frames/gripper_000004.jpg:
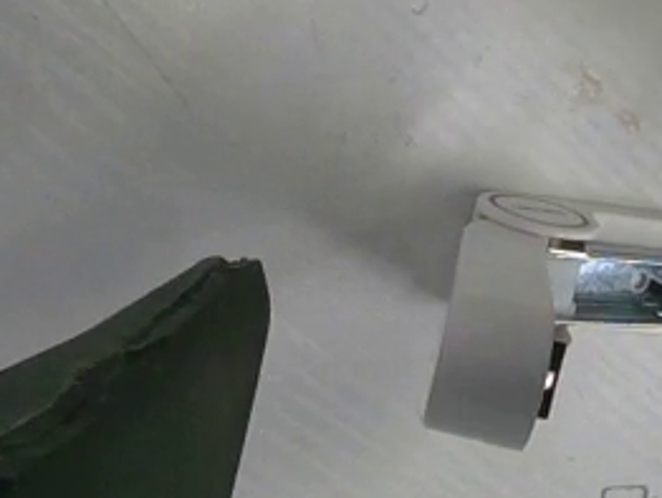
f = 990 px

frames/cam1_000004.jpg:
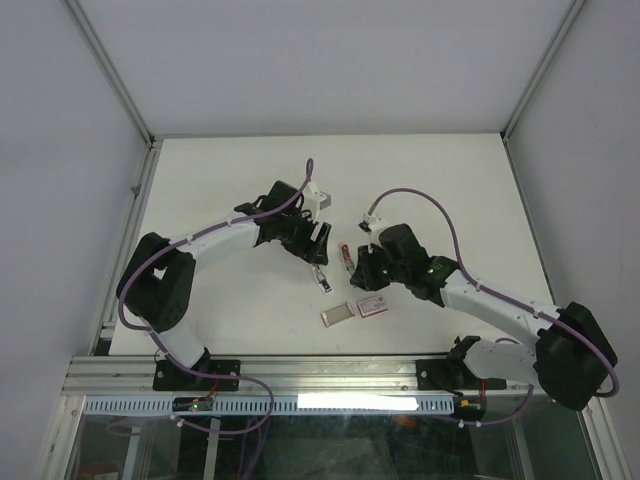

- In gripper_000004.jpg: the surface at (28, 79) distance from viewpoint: 18 centimeters
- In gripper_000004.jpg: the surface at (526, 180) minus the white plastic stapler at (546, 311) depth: 7 centimeters
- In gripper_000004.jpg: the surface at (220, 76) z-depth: 19 centimeters
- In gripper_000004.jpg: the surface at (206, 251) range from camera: 20 centimeters
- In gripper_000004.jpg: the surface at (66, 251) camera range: 19 centimeters
